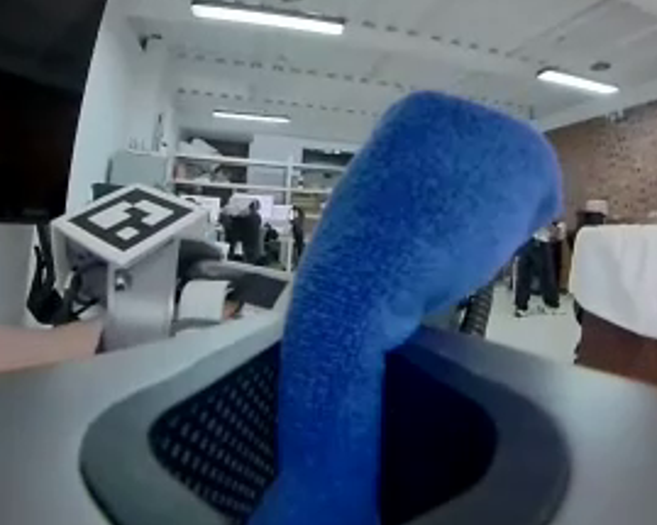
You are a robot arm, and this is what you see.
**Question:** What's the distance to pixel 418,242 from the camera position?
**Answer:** It's about 8.8 centimetres away.

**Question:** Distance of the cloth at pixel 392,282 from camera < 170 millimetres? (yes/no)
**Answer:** yes

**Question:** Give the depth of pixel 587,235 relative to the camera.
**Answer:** About 78.0 centimetres.

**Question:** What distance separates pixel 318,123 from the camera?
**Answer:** Looks like 443.8 centimetres.

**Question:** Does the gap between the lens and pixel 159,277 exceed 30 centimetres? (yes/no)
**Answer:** no

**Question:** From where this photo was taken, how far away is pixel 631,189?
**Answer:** Somewhere near 350.0 centimetres.

